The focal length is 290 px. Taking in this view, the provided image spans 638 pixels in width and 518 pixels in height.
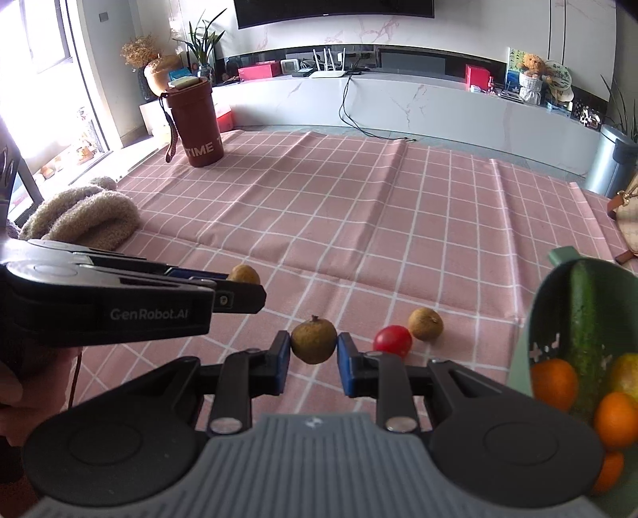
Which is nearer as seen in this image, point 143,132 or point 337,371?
point 337,371

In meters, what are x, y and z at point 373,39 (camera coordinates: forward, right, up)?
(1.330, 0.342, 1.325)

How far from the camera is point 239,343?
0.236 meters

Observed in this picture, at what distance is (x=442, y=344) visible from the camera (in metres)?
0.215

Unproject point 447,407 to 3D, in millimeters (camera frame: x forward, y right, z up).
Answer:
(63, 33, -34)

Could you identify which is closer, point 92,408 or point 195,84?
point 92,408

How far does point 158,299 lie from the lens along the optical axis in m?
0.081

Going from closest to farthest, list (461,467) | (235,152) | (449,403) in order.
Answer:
(461,467)
(449,403)
(235,152)

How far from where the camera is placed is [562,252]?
0.532ft

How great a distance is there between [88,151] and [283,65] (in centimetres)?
207.9

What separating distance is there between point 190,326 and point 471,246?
0.288 meters

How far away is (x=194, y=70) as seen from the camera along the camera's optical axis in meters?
1.719

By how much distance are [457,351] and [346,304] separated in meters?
0.101

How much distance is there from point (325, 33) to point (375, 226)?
1734 millimetres

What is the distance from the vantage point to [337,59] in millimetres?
1470

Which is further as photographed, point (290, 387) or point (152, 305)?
point (290, 387)

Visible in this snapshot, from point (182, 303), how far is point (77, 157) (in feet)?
10.585

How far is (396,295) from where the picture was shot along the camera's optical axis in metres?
0.254

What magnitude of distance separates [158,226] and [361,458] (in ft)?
1.315

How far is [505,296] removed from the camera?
237 mm

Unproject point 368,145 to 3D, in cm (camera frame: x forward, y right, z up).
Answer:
(47.2, 9.1, 20.8)

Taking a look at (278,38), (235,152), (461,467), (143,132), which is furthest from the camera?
(143,132)

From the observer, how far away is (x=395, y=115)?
1.419m
